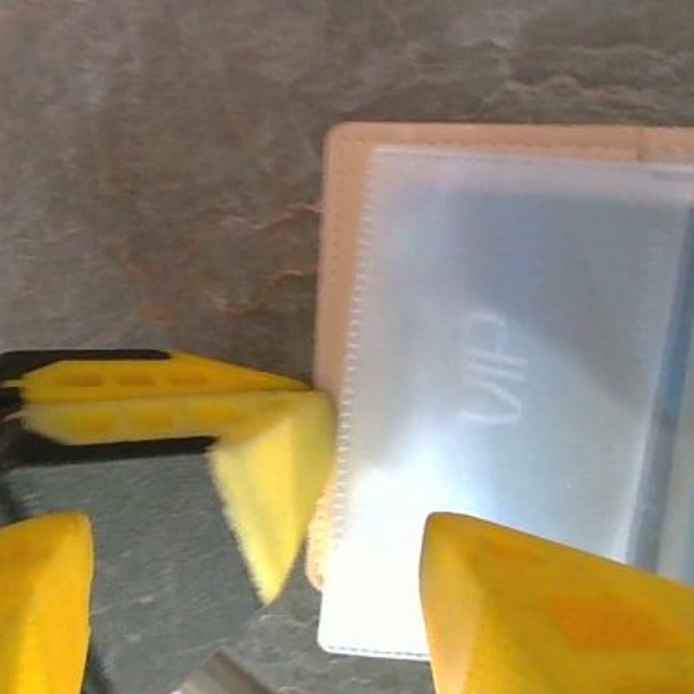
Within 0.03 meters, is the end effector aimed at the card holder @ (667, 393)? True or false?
false
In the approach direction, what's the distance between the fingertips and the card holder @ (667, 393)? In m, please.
Looks like 0.022 meters.
